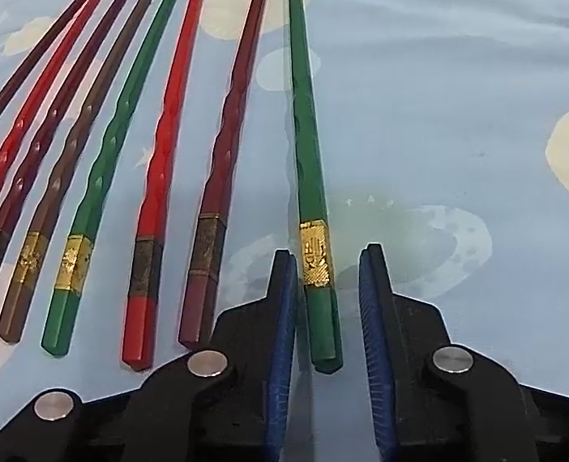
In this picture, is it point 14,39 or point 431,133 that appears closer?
point 431,133

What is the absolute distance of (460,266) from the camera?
12.5cm

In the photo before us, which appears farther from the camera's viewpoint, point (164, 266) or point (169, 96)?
point (169, 96)

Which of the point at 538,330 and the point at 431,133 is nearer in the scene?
the point at 538,330

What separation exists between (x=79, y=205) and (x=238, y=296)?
0.231ft

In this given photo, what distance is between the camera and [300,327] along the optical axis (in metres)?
0.129

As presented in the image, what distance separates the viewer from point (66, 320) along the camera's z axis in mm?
146

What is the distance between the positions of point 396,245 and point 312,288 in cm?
2.5

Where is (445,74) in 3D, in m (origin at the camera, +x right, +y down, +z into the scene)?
(0.054, -0.051, 0.156)

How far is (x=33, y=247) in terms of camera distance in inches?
6.44

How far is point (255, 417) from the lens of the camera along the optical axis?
7.5 cm

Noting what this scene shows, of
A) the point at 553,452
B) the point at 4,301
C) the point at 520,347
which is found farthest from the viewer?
the point at 4,301

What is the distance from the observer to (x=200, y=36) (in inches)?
7.96

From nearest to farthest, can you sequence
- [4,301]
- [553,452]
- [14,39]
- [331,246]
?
[553,452] < [331,246] < [4,301] < [14,39]

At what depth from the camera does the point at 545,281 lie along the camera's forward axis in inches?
4.54

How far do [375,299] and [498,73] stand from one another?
96 mm

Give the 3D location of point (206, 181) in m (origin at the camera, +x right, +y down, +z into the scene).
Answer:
(-0.025, -0.015, 0.161)

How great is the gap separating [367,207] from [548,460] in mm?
88

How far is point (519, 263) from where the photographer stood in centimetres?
12.0

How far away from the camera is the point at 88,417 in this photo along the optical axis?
2.91 inches

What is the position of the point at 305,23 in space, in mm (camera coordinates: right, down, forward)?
(8, -82, 188)

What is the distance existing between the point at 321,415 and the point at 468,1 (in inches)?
6.13
